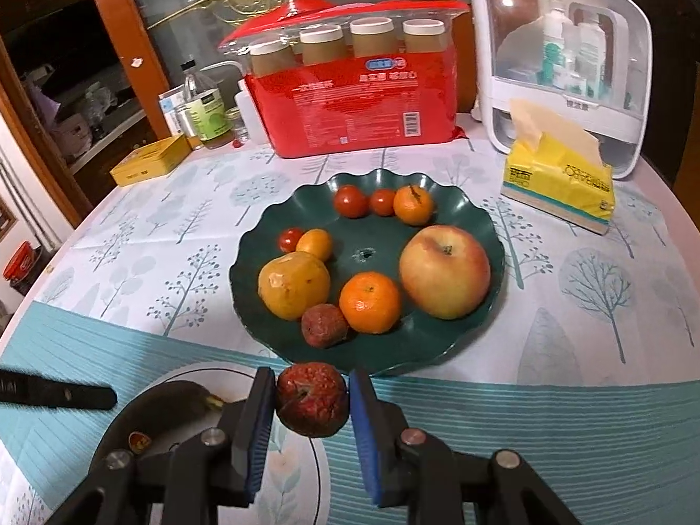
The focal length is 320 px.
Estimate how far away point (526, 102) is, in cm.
26.5
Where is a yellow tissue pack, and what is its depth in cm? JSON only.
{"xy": [555, 172], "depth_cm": 24.1}
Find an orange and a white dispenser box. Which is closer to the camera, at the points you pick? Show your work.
Orange: at (369, 299), depth ≈ 21.8 cm
White dispenser box: at (529, 70), depth ≈ 30.7 cm
Compare the depths: 21.8 < 30.7
Closer: orange
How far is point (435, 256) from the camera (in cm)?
19.6
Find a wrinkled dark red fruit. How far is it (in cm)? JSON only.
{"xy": [311, 394], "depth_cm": 11.2}
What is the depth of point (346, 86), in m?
0.349
